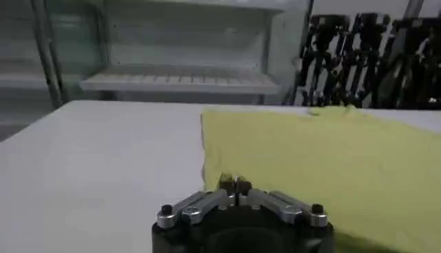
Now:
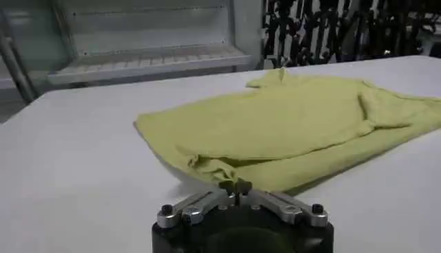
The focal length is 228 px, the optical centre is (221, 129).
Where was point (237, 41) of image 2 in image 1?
[269, 70]
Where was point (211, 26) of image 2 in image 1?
[245, 51]
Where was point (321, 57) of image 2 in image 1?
[356, 96]
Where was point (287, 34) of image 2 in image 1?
[324, 69]
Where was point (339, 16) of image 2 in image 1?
[380, 57]
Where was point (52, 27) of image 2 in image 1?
[93, 35]
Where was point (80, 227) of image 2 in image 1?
out of view
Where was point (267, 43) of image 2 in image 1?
[300, 76]
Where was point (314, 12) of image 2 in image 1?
[354, 49]
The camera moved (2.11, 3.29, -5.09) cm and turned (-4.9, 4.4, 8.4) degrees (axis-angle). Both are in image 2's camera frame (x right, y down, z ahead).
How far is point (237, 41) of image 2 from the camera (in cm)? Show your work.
In image 1: (269, 70)
Lens distortion: small
Corrected for the turn = (269, 70) rotated by (4.9, -4.4, -8.4) degrees = (241, 44)
Parallax in x = 241 − 237 = 4 px, too small to triangulate
Estimated depth ≈ 135.0 cm
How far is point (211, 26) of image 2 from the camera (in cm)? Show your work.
In image 1: (245, 51)
Lens distortion: small
Corrected for the turn = (245, 51) rotated by (4.9, -4.4, -8.4) degrees = (215, 27)
Parallax in x = 215 − 211 = 4 px, too small to triangulate
Estimated depth ≈ 134.0 cm
